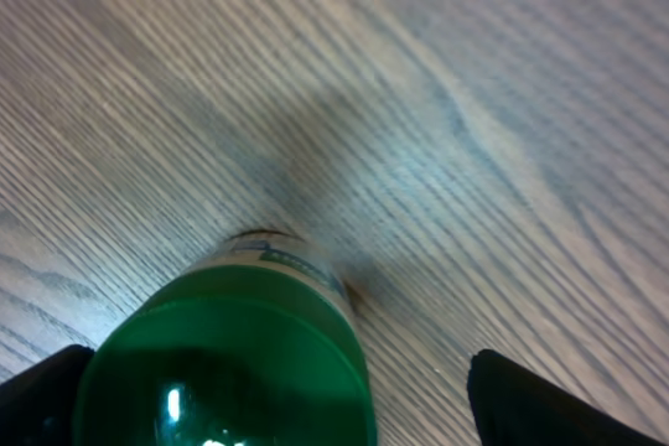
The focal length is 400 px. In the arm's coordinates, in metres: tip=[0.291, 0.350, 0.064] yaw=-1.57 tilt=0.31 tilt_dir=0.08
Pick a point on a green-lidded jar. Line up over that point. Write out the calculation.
Green-lidded jar: at (229, 367)
Going straight down, the gripper lands at: (290, 369)
Gap right in the picture ≈ -0.011 m
Gap up in the picture ≈ 0.010 m
Picture right, in the arm's axes = (cos(yaw), sin(yaw)) = (cos(-1.57), sin(-1.57)) = (0.001, -1.000)
Picture up, in the arm's axes = (-sin(yaw), cos(yaw)) = (1.000, 0.001)
Move = gap right × picture right + gap up × picture up = -0.011 × (0.001, -1.000) + 0.010 × (1.000, 0.001) = (0.010, 0.011) m
Target = tip + move = (0.291, 0.350) + (0.010, 0.011) = (0.301, 0.361) m
Length of the move = √(0.010² + 0.011²) = 0.015 m
Lined up before the move (within 0.02 m)? 0.015 < 0.02, so yes
